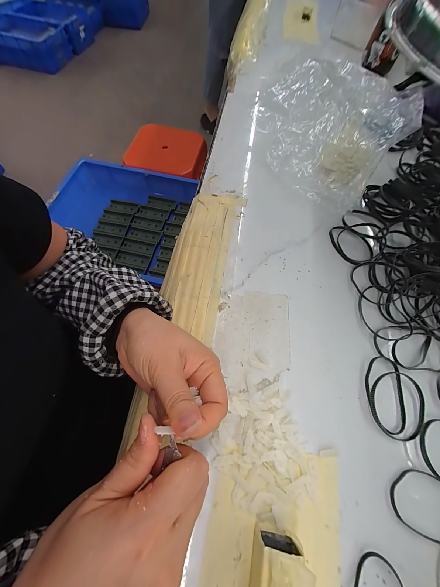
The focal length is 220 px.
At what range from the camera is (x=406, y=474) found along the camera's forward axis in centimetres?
20.3

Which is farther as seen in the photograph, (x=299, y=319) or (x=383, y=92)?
(x=383, y=92)

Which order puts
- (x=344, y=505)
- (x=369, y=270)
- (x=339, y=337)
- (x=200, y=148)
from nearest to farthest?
(x=344, y=505) → (x=339, y=337) → (x=369, y=270) → (x=200, y=148)

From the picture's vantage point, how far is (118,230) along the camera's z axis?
2.151 feet

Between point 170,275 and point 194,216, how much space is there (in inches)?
4.19

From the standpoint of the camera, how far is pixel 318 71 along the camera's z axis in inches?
12.26

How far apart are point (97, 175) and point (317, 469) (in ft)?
2.872

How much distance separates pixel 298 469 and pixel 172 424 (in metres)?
0.139

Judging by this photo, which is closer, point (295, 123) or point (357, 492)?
point (357, 492)

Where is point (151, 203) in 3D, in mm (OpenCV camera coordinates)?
(-218, -288, 701)

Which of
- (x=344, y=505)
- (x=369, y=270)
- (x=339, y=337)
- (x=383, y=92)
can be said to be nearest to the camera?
(x=344, y=505)

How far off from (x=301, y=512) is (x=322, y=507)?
20 millimetres

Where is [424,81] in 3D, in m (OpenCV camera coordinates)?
(0.418, -0.432, 0.449)

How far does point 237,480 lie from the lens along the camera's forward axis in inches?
7.71

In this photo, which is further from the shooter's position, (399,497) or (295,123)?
(295,123)

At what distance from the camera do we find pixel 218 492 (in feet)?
0.634

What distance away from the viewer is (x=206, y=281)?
27.4 centimetres

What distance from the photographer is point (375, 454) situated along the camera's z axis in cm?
20.9

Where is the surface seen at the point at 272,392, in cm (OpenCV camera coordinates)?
(5.4, 10.2, 22.5)

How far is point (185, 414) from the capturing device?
0.462ft

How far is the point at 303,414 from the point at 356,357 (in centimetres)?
8.9

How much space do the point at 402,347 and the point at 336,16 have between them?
85.5 centimetres

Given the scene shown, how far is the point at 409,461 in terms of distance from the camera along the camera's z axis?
0.679ft
